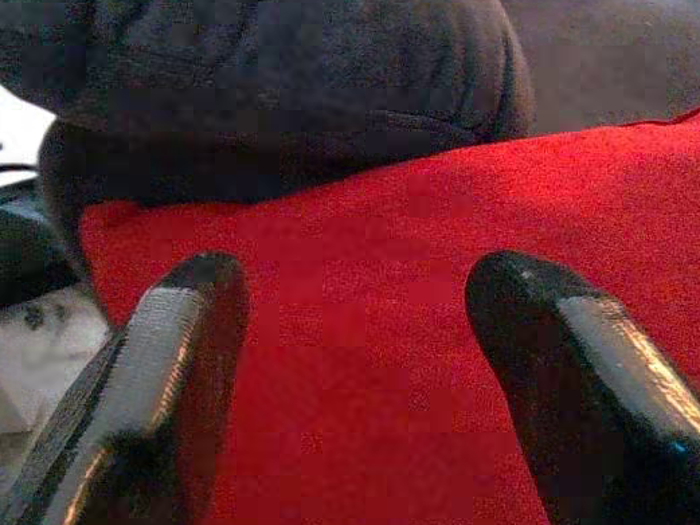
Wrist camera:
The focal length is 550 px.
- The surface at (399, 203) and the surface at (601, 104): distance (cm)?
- 20.5 centimetres or so.
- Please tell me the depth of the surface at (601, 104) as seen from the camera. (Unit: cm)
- It's about 34.6 centimetres away.
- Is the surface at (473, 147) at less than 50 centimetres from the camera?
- Yes.
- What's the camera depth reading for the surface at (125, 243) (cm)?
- Roughly 25.0 centimetres.
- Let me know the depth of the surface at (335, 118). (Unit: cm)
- It's roughly 21.9 centimetres from the lens.
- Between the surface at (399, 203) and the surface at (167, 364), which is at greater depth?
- The surface at (399, 203), by depth.
